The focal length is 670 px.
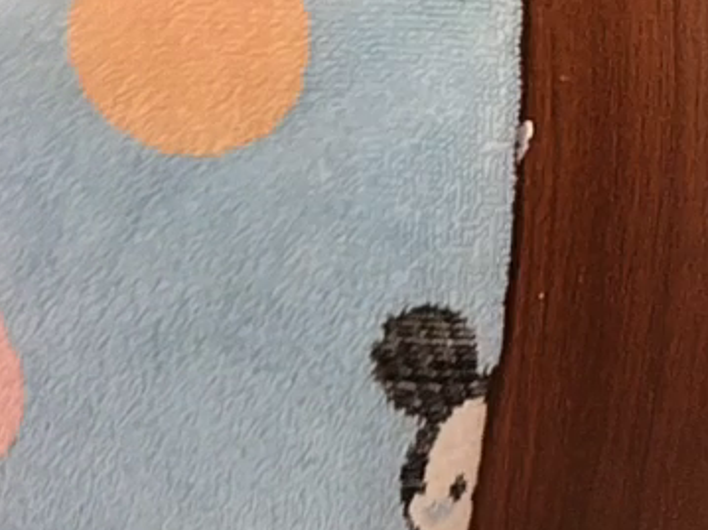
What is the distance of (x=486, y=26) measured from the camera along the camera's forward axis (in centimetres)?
12.4

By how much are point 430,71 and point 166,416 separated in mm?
90

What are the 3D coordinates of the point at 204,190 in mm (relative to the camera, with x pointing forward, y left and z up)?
(128, 29, 15)

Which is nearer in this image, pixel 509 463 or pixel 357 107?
pixel 357 107

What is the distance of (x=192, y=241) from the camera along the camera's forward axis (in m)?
0.13

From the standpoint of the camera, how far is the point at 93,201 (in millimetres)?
126

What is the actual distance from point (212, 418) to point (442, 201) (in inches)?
2.60

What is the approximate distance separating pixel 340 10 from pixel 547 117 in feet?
0.15

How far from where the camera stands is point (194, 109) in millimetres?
124

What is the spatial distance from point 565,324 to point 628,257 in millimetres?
20

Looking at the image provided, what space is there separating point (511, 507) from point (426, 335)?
5.0 centimetres

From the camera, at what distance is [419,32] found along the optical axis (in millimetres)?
124

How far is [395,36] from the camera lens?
124 mm

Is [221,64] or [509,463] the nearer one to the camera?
[221,64]

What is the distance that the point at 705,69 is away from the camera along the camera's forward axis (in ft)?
0.43

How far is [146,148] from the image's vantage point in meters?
0.12

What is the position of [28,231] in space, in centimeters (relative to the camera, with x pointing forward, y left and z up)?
(12.6, 6.6, 0.8)

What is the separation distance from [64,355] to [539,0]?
0.12m

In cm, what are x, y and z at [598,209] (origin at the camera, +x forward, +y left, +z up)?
(13.5, -5.2, 1.2)

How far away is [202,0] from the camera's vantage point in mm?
120
